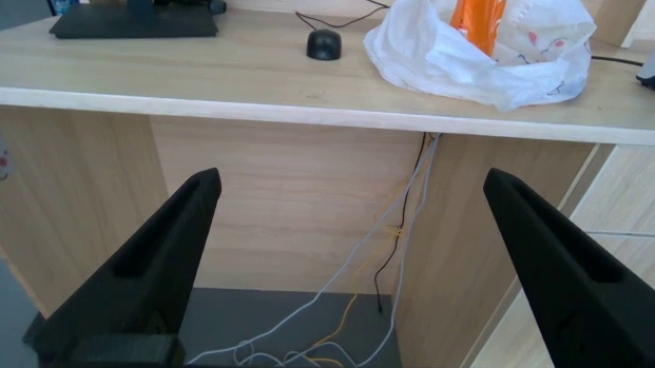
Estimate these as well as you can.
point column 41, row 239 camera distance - 23 inches
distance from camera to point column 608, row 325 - 3 inches
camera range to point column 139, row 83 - 16 inches
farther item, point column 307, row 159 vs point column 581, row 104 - point column 307, row 159
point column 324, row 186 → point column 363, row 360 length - 23 inches
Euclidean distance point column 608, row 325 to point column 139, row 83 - 18 inches
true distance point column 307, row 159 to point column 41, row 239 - 23 inches
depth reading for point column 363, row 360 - 43 inches
